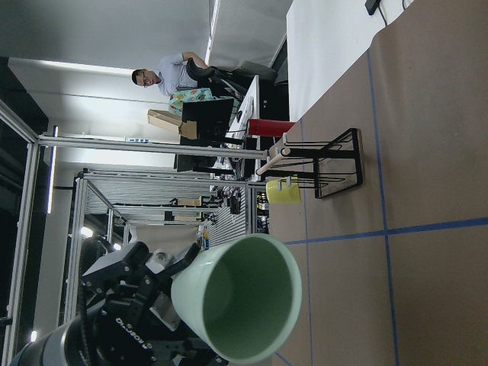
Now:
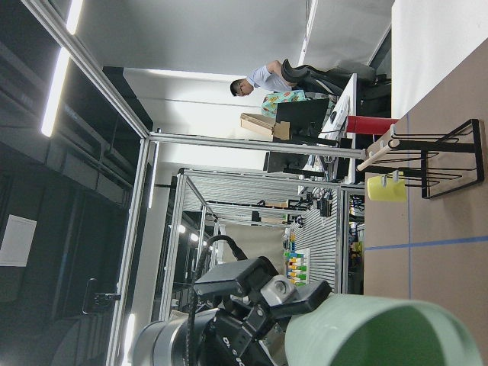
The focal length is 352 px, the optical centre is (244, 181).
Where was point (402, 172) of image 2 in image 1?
[296, 176]
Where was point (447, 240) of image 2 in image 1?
[336, 236]
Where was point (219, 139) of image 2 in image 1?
[120, 143]
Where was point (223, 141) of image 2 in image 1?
[123, 144]
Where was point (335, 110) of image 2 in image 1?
[240, 110]
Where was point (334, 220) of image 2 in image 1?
[243, 217]
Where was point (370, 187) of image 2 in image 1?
[268, 190]
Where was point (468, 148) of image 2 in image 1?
[349, 154]
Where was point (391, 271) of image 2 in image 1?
hidden
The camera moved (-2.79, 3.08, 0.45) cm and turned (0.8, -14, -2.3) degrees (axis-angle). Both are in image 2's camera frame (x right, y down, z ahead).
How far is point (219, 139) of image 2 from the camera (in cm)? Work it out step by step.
In image 1: (120, 143)
Lens distortion: small
Corrected for the turn = (120, 143) rotated by (-0.8, 14, 2.3) degrees = (212, 147)
Shift in y = 147 - 139 = 8 px, too small to triangulate
Depth by eye ~ 144.3 cm
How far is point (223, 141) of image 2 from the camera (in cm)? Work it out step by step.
In image 1: (123, 144)
Lens distortion: small
Corrected for the turn = (123, 144) rotated by (-0.8, 14, 2.3) degrees = (215, 148)
Shift in x = 215 - 223 = -8 px, too small to triangulate
Depth by eye ~ 144.2 cm
